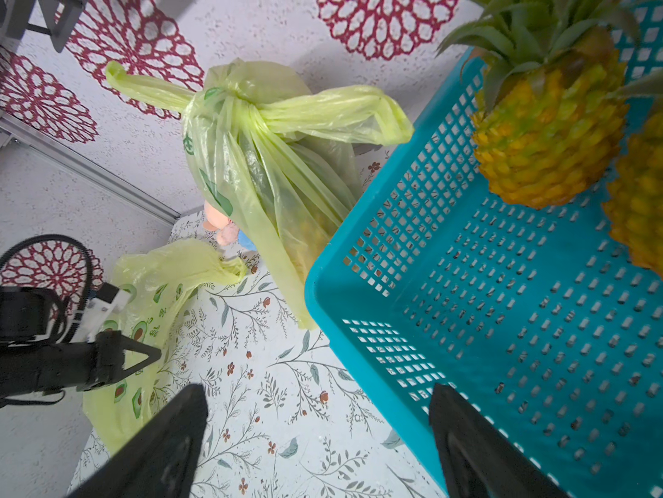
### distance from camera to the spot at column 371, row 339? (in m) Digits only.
0.237

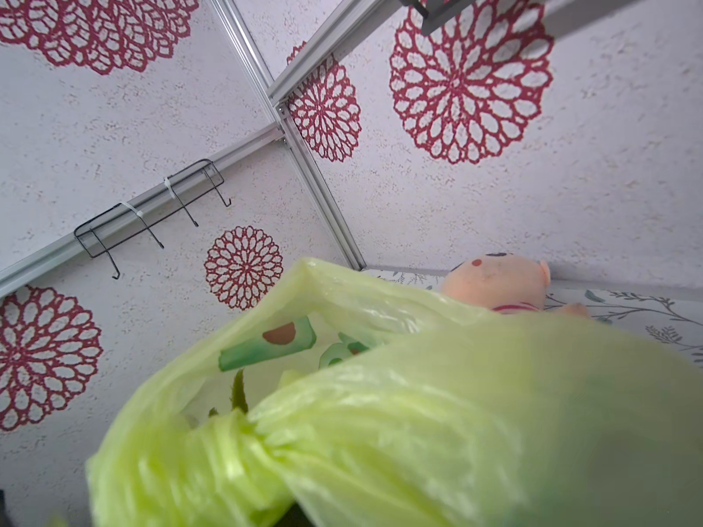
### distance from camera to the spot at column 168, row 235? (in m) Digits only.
0.535

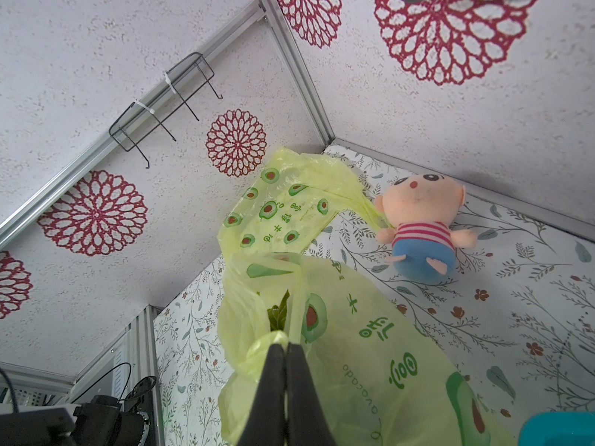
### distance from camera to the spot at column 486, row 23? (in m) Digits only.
0.307

